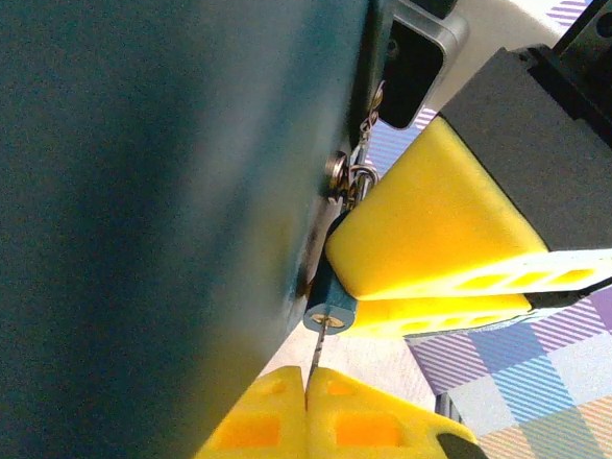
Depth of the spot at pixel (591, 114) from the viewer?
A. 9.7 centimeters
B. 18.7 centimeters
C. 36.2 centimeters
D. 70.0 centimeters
A
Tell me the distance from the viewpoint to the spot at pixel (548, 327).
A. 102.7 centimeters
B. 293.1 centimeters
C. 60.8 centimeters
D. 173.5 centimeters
C
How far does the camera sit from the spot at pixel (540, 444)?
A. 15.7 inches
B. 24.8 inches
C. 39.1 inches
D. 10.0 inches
B
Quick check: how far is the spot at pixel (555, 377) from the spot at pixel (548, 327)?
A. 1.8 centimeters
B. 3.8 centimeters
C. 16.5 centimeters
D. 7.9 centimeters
D
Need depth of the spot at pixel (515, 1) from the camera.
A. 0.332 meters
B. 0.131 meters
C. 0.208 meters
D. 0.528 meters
B
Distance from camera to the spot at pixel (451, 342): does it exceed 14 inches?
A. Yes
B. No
A
